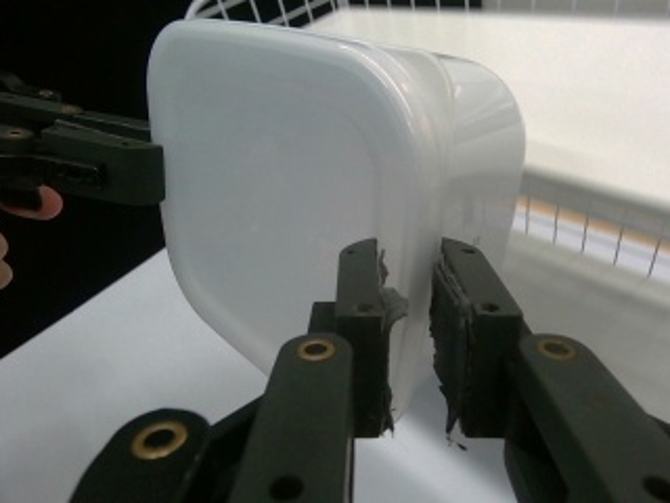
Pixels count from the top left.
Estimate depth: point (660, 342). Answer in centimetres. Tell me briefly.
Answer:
The camera sees point (660, 342) at a depth of 29.2 centimetres.
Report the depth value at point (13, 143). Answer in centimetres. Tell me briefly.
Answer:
Relative to the camera, point (13, 143) sits at a depth of 16.5 centimetres.
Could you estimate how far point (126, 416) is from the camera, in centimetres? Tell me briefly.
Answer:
Along the camera's viewing axis, point (126, 416) is 39.5 centimetres out.
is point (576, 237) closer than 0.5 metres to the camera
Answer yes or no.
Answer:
yes
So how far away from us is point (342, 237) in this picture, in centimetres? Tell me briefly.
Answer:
Relative to the camera, point (342, 237) sits at a depth of 14.2 centimetres.
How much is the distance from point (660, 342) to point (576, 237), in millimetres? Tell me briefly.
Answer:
The segment joining point (660, 342) and point (576, 237) has a length of 117 millimetres.
